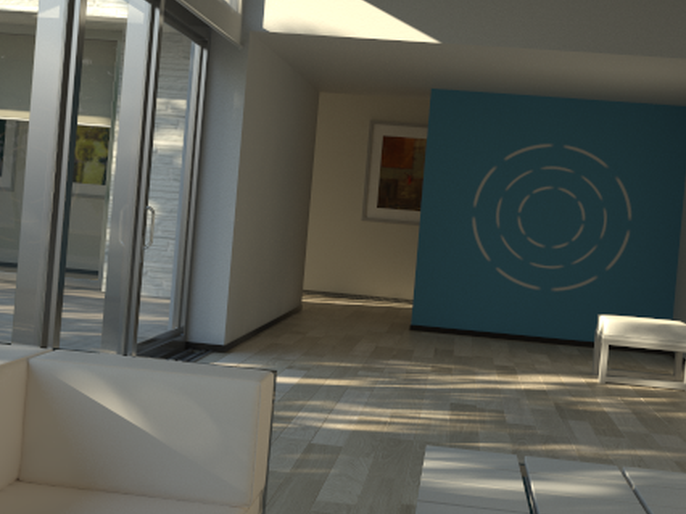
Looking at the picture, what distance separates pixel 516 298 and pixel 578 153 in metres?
1.41

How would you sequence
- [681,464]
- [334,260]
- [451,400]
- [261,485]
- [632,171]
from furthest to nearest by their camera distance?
[334,260] > [632,171] > [451,400] > [681,464] > [261,485]

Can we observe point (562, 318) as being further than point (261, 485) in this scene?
Yes

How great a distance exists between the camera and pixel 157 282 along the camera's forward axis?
881 centimetres

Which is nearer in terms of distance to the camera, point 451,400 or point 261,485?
point 261,485

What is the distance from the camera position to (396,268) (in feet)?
55.4

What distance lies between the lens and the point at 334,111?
16897 millimetres

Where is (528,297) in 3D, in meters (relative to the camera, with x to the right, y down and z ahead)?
(1.66, 0.36, 12.95)

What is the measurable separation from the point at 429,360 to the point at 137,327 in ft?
10.7

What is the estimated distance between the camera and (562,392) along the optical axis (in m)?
9.23

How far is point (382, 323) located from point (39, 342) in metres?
8.04

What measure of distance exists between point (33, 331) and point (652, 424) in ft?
12.7

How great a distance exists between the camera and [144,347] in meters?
8.57

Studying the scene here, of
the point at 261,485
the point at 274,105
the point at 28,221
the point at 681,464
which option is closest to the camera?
the point at 261,485

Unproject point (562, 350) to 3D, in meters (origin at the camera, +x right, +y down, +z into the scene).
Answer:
(1.87, 0.79, 12.37)

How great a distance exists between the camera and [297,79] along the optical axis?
12.4m

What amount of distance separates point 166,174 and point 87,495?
5.82 meters

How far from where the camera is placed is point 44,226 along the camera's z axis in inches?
224

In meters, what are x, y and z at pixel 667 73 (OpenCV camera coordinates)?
(2.30, -1.31, 10.32)

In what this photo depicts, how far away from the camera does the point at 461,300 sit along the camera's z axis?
42.6 ft

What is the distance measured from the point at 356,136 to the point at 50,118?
11.4m

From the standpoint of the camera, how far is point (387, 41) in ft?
31.7
